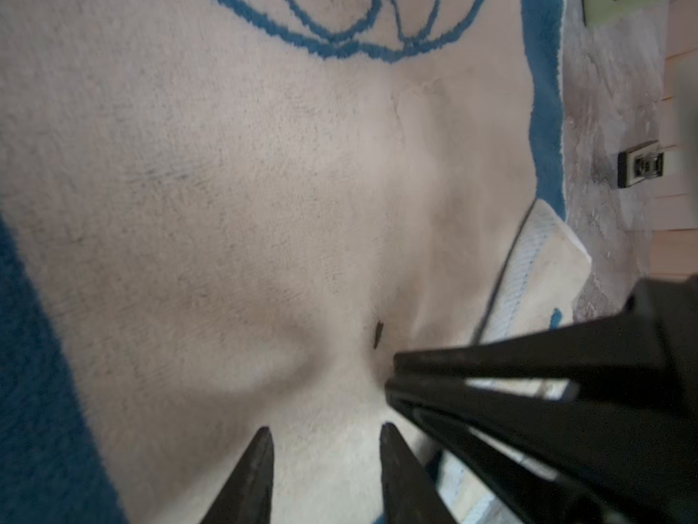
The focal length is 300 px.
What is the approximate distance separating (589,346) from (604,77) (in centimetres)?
33.5

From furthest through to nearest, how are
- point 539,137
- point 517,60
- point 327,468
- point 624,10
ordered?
1. point 624,10
2. point 539,137
3. point 517,60
4. point 327,468

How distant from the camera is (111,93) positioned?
7.6 cm

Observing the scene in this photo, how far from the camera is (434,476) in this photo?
163 mm

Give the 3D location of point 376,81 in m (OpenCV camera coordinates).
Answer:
(0.011, -0.069, 0.127)

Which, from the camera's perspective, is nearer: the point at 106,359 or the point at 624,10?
the point at 106,359

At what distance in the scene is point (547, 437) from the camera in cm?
8.3

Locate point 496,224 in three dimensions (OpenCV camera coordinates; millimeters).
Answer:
(87, -21, 188)

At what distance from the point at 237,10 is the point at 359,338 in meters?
0.116

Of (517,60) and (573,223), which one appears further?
(573,223)

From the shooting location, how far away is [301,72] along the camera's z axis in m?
0.107

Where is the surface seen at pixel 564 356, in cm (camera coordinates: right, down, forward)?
(6.5, 2.7, 9.6)

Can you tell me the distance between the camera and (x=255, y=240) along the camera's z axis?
0.330ft

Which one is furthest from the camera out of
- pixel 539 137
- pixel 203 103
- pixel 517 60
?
pixel 539 137

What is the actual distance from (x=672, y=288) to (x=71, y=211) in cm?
17.7

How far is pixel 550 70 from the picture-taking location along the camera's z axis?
0.233 metres

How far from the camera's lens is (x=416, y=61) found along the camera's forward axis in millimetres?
142

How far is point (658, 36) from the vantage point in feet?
1.393

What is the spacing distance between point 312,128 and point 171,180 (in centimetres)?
5.1

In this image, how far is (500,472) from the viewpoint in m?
0.110

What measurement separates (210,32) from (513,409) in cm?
13.9

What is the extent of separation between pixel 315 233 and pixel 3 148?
84mm

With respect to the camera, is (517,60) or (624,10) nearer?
(517,60)
